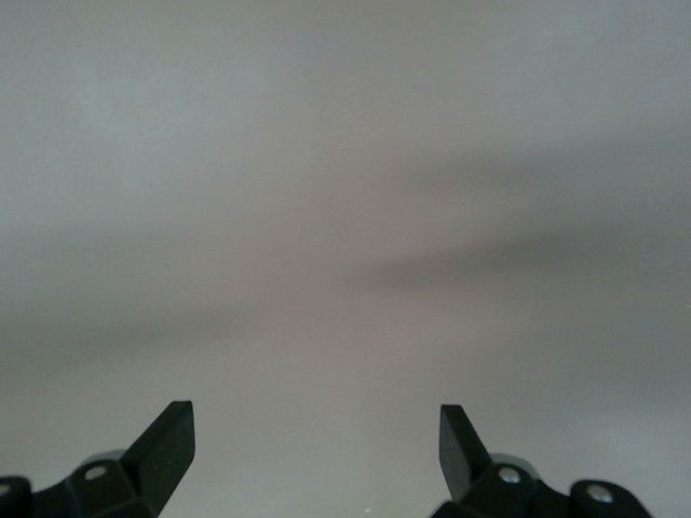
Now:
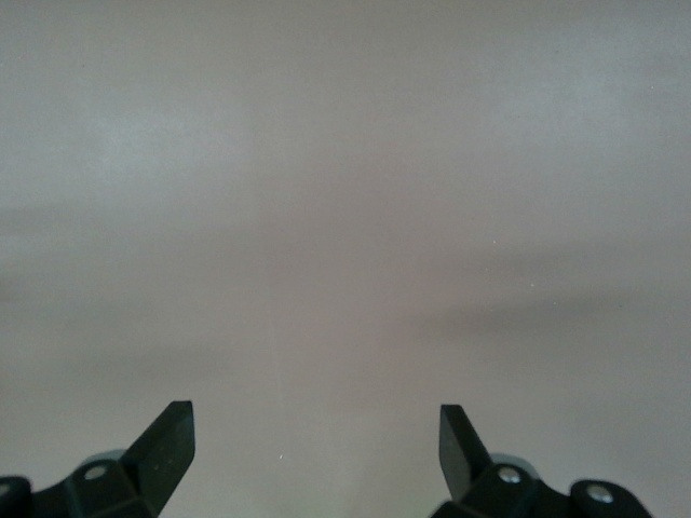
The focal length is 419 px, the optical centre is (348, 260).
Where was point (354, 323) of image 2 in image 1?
[458, 363]
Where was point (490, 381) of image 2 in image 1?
[624, 420]
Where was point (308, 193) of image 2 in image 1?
[399, 206]
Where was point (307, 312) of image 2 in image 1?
[398, 354]
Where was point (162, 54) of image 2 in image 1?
[187, 21]
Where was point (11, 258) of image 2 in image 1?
[18, 309]
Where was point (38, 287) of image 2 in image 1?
[57, 342]
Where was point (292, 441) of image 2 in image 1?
[380, 496]
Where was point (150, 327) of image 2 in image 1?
[202, 381]
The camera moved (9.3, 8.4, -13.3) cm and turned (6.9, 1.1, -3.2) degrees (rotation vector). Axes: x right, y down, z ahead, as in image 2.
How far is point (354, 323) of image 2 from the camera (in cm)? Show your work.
Same point in image 1: (458, 363)
Lens distortion: small
Without the rotation = (458, 363) rotated by (-6.9, -1.1, 3.2) degrees = (446, 424)
Disparity in y = 424 - 323 = 101 px
Pixels from centre = 424 - 260 = 164 px
Depth = (focal length * move down - pixels from centre * move ahead) / disparity = (419 * 8.4 - 164 * (-13.3)) / 101 = (3519.6 - (-2181.2)) / 101 = 5700.8 / 101 = 56.4 cm
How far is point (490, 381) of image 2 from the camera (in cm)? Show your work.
Same point in image 1: (624, 420)
Lens distortion: small
Without the rotation = (624, 420) rotated by (-6.9, -1.1, 3.2) degrees = (617, 494)
Disparity in x = 617 - 490 = 127 px
Pixels from centre = 617 - 348 = 269 px
Depth = (focal length * move right - pixels from centre * move ahead) / disparity = (419 * 9.3 - 269 * (-13.3)) / 127 = (3896.7 - (-3577.7)) / 127 = 7474.4 / 127 = 58.9 cm
